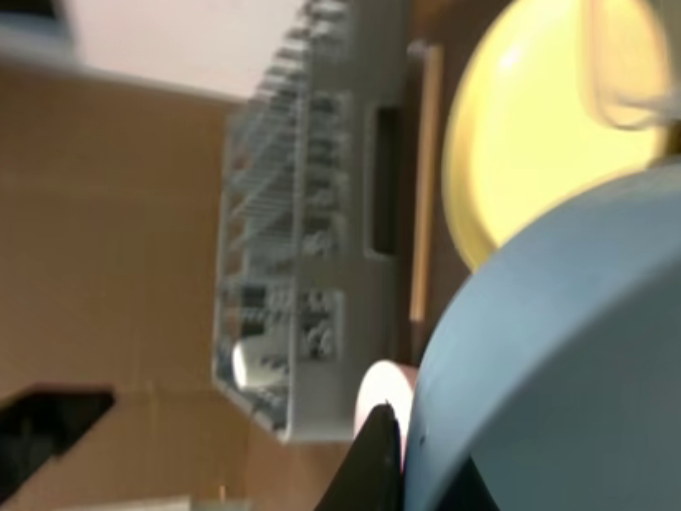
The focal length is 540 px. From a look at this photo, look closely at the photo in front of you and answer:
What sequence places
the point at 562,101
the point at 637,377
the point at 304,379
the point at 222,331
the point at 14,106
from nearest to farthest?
the point at 637,377
the point at 562,101
the point at 304,379
the point at 222,331
the point at 14,106

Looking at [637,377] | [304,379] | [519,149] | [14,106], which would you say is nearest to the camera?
[637,377]

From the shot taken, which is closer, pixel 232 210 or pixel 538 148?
pixel 538 148

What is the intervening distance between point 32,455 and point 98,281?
26.74 inches

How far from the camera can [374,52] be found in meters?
0.526

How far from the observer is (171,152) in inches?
43.44

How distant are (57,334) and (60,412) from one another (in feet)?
1.952

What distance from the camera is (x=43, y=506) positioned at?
994mm

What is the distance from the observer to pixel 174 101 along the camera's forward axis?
111.2cm

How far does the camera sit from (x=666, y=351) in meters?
0.109

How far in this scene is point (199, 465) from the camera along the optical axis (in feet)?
3.540

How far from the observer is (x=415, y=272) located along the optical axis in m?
0.464

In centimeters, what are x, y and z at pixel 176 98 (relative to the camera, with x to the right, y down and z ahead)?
(-32.4, -31.4, 111.2)

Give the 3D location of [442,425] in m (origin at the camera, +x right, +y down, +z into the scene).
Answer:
(0.014, 0.023, 0.073)

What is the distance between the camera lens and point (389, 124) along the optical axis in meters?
0.522

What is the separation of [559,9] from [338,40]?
0.860 ft

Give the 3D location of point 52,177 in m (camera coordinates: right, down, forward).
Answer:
(-0.518, -0.141, 1.033)

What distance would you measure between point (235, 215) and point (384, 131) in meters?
0.478

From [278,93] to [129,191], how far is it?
510 mm

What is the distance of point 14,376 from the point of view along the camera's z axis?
99.2 centimetres

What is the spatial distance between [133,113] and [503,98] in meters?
0.906

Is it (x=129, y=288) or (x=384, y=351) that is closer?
(x=384, y=351)

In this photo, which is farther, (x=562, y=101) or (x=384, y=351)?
(x=384, y=351)
